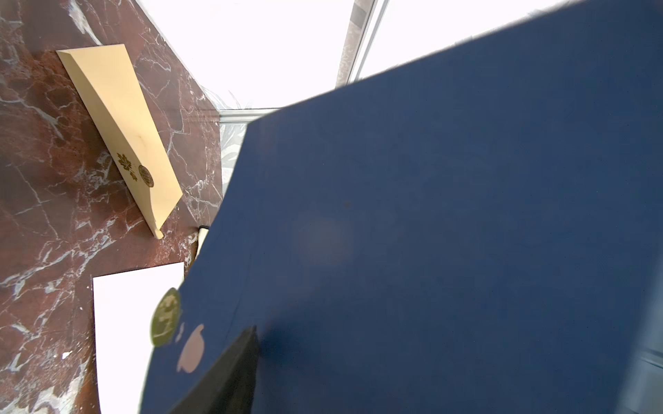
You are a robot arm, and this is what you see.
[INFO] greater camera distance (the point at x=107, y=327, the point at x=293, y=40): The point at x=293, y=40.
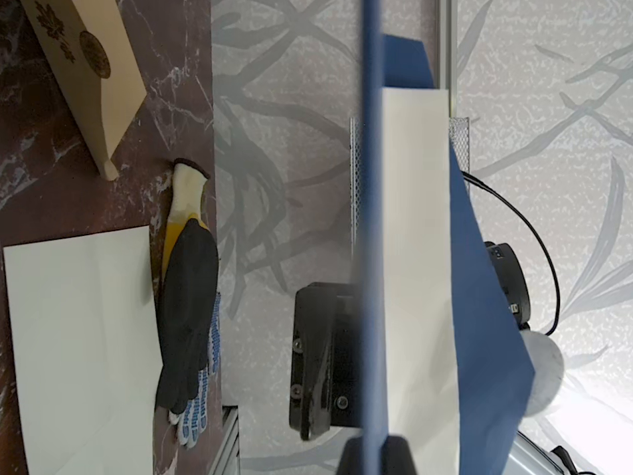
[INFO] greater camera distance (the point at x=40, y=396, the point at x=329, y=140): The point at x=329, y=140.
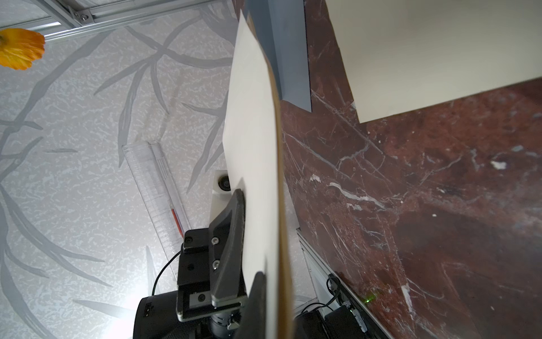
[INFO] greater camera distance (the point at x=395, y=230, the point at x=211, y=134): The point at x=211, y=134.
